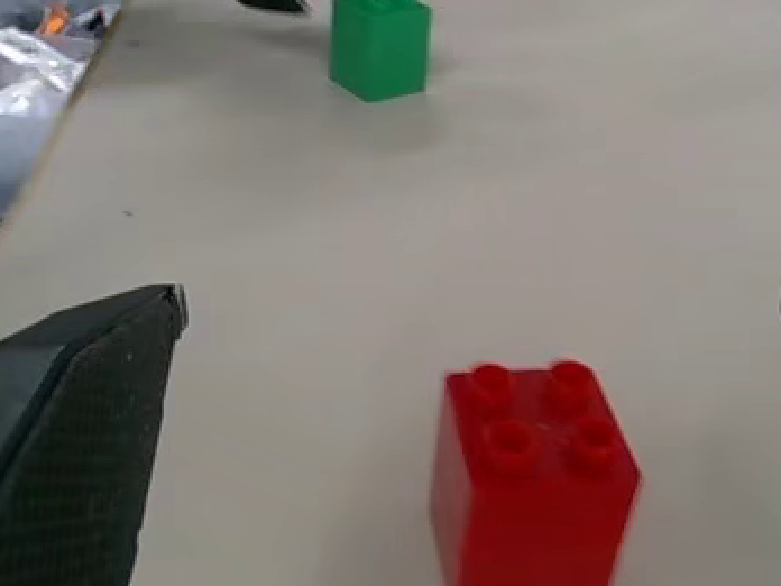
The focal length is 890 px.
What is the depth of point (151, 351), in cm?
9.1
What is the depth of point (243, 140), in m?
0.335
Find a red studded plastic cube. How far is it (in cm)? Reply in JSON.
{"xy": [535, 468], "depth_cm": 15.8}
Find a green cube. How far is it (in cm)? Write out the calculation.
Position in the image: (380, 25)
Edge pixels: (333, 40), (428, 44)
Size in pixels = √((428 − 333)² + (44 − 40)²) = 95 px
Physical size ≈ 4.0 cm
Depth = focal length × physical size ÷ size in pixels = 890 × 4.0 ÷ 95 = 37.5 cm
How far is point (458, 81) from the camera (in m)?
0.403
